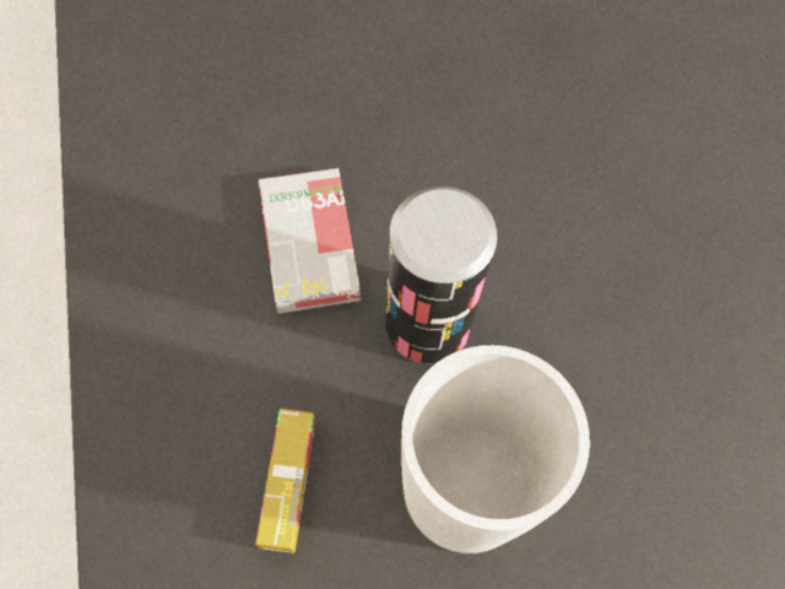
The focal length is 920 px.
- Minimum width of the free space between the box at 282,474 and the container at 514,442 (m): 0.056 m
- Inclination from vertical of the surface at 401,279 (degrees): 0 degrees
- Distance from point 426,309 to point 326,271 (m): 0.111 m
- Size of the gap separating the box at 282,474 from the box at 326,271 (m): 0.067 m
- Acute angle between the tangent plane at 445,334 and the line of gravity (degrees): 0 degrees
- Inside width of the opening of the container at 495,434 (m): 0.076 m
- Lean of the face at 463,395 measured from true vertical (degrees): 2 degrees
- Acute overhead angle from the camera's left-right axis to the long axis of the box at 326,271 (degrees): 80 degrees
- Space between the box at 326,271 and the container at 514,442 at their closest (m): 0.096 m
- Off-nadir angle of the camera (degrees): 22 degrees
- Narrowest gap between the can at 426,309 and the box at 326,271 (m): 0.019 m
